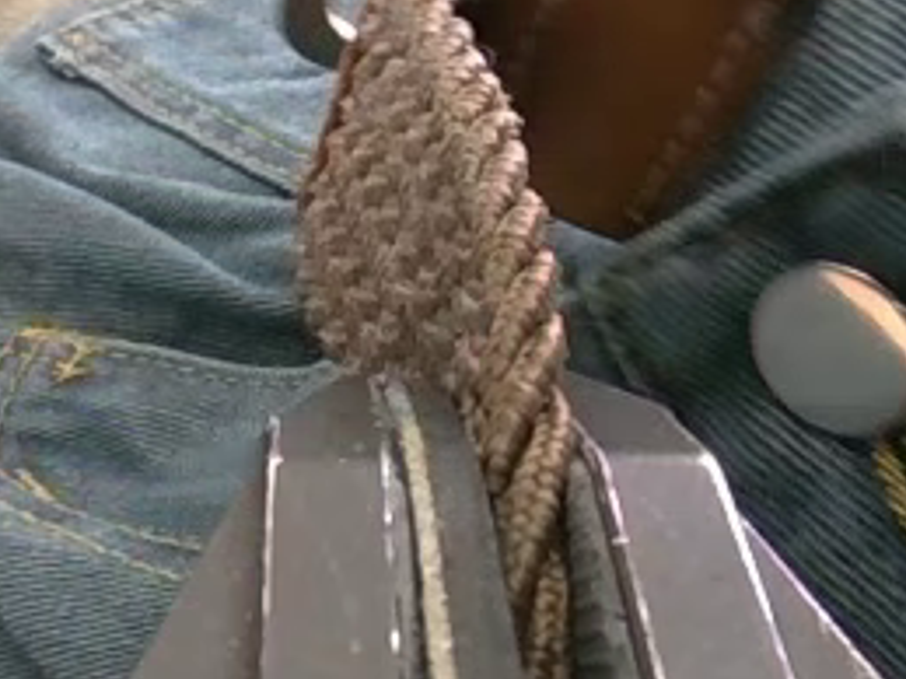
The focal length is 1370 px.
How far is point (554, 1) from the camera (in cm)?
12.6
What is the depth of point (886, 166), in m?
0.108
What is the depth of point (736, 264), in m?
0.121
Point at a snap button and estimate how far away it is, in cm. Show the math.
Location: (837, 344)
Endpoints: (773, 283), (904, 414)
Span in the image = sqrt((904 - 773)**2 + (414 - 283)**2) = 185 px
Real span ~ 1.6 cm
Depth = focal length * real span / span in the image = 1370 * 1.6 / 185 = 11.8 cm
